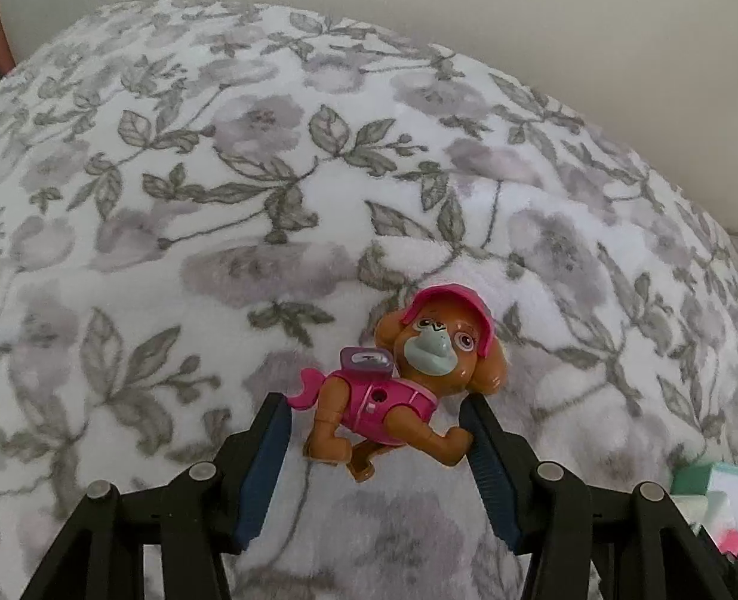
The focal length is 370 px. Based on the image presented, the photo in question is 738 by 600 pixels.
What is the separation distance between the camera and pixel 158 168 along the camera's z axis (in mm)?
193

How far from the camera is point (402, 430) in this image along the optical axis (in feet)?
0.34

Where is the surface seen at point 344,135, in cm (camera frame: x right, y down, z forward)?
(-1.5, -10.4, 21.7)

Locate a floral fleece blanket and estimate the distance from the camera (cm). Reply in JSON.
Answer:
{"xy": [146, 268], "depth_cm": 15.0}

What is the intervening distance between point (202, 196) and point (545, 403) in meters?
0.21

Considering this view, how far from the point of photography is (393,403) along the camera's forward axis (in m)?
0.11

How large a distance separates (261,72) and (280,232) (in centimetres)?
16.1

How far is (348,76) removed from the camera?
0.25 metres

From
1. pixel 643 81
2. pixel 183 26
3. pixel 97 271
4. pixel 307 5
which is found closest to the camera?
pixel 97 271

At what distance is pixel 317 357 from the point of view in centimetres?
15.9

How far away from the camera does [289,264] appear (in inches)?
6.36

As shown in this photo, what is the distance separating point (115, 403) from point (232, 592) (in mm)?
100

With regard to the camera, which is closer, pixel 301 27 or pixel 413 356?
pixel 413 356

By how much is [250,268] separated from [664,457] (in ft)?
0.83

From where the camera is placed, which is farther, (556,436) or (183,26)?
(183,26)

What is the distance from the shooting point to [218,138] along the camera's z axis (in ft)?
0.68

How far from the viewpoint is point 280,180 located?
0.20 m

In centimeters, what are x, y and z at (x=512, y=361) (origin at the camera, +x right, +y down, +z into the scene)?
(6.9, 2.9, 16.5)
